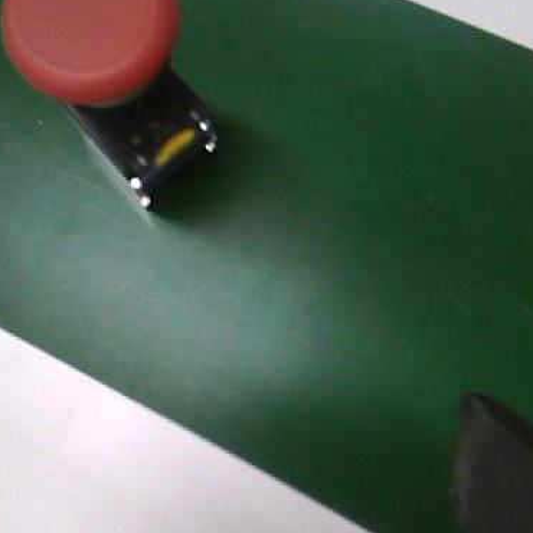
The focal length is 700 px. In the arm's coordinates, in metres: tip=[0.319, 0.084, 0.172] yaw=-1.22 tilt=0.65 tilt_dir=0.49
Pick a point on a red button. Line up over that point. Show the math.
Red button: at (91, 6)
Spot straight below the gripper: (257, 461)
Error right in the image ≈ -0.024 m
Error up in the image ≈ 0.088 m
Image right, in the arm's axes = (cos(yaw), sin(yaw)) = (cos(-1.22), sin(-1.22)) = (0.344, -0.939)
Image up, in the arm's axes = (-sin(yaw), cos(yaw)) = (0.939, 0.344)
Move = error right × image right + error up × image up = -0.024 × (0.344, -0.939) + 0.088 × (0.939, 0.344) = (0.074, 0.053) m
New position = tip + move = (0.319, 0.084) + (0.074, 0.053) = (0.393, 0.137) m
Distance to move = √(0.074² + 0.053²) = 0.091 m
Lined up before moving (within 0.02 m)? 0.091 ≥ 0.02, so no
